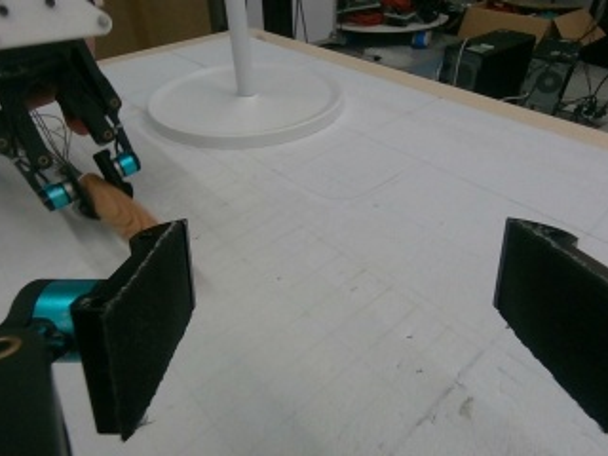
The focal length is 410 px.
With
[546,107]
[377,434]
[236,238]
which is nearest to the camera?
[377,434]

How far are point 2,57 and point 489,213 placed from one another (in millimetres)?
316

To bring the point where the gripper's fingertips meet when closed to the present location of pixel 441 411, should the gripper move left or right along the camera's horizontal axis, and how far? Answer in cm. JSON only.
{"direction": "right", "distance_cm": 5.3}

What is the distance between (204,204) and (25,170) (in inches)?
4.45

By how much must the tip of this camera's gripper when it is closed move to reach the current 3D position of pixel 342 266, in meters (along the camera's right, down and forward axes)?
(0.016, 0.015, 0.140)

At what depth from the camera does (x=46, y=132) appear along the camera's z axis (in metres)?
0.410

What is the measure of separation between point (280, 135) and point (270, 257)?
0.154 meters

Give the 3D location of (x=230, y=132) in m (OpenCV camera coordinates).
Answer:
(-0.067, -0.088, 0.376)

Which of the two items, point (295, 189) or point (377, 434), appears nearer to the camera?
point (377, 434)

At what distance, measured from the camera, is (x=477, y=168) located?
0.335 meters

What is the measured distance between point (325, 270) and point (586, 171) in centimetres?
23.5

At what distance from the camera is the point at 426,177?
326mm

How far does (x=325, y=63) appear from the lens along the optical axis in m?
0.559

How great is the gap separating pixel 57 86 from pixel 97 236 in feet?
0.324

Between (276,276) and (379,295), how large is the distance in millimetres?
61

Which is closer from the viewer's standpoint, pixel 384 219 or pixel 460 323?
pixel 460 323

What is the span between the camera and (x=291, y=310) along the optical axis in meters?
0.227

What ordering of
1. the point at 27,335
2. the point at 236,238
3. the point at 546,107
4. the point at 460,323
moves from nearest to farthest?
the point at 27,335
the point at 460,323
the point at 236,238
the point at 546,107

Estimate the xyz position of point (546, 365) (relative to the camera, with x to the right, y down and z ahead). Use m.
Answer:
(0.050, 0.029, 0.085)

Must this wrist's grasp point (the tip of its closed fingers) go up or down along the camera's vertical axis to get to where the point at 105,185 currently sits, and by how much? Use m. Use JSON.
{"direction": "up", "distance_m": 0.037}

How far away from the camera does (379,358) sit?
203mm

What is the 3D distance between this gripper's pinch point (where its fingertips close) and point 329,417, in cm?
10.1

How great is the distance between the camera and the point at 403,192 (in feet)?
1.022

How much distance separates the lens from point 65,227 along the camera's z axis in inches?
11.35

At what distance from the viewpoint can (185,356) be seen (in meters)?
0.206

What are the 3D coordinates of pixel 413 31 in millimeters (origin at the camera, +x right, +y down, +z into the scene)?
(660, -1188, 2486)

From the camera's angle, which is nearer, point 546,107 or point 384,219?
point 384,219
